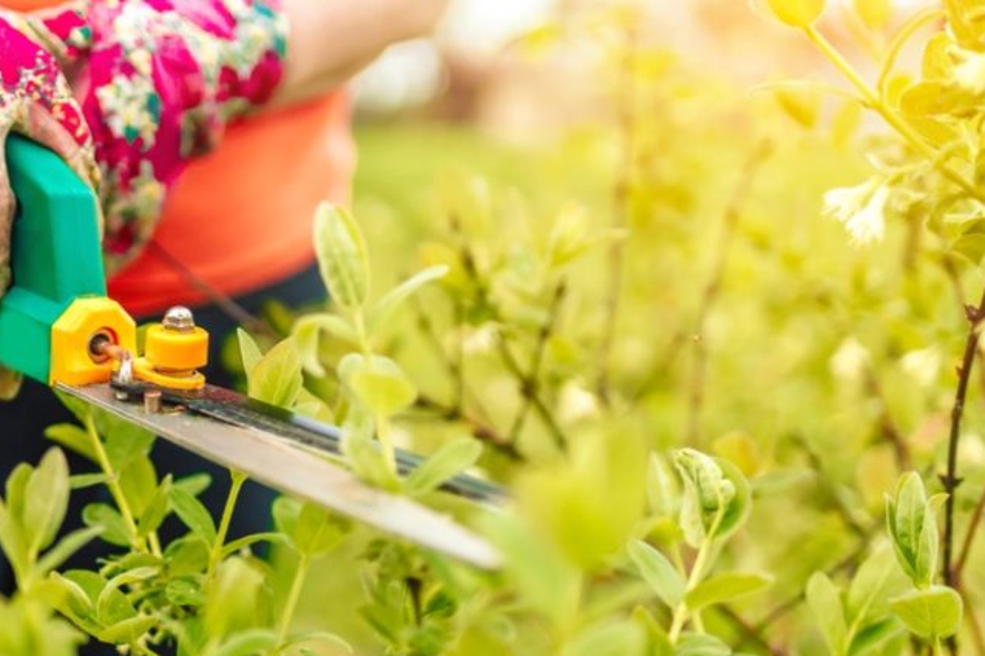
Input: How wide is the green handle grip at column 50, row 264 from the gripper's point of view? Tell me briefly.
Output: Somewhere near 4.6 cm.
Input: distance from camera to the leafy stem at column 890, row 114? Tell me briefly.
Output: Its depth is about 92.5 cm.
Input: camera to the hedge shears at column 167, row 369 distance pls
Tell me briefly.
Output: Its depth is about 99.2 cm.
